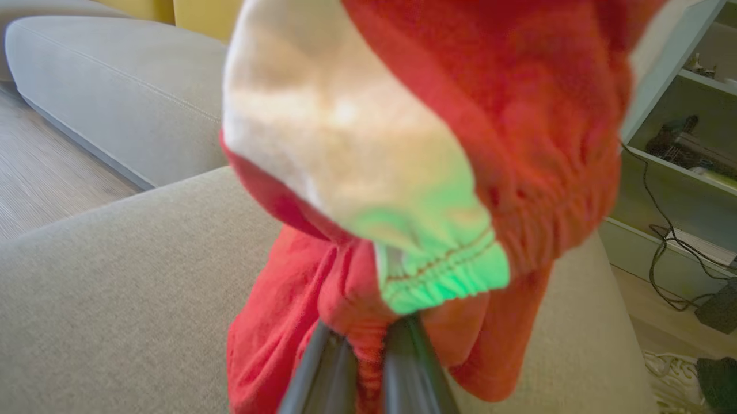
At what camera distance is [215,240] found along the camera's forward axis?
0.196 meters

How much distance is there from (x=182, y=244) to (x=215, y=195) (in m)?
0.056

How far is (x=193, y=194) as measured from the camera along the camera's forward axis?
234 millimetres

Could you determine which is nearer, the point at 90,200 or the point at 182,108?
the point at 182,108

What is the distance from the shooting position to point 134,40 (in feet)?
2.146

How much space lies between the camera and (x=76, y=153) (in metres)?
0.801

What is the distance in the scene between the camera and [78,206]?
0.648 meters

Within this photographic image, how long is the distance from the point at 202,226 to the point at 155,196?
0.066 meters

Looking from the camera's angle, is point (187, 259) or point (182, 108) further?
point (182, 108)

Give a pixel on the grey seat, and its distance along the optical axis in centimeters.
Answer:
(115,298), 15.0 centimeters

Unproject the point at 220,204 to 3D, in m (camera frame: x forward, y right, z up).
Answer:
(0.225, -0.116, 0.001)

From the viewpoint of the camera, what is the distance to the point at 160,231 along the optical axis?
0.195 metres

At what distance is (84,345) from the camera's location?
0.423 feet

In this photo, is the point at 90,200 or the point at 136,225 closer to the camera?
the point at 136,225

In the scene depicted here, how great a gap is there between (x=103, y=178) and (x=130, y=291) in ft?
2.741

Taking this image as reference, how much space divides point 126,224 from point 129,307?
79mm

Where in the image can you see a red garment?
(547,126)

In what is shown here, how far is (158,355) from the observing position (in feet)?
0.438

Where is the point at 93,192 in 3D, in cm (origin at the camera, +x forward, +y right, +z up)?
(69.7, -69.0, 3.5)
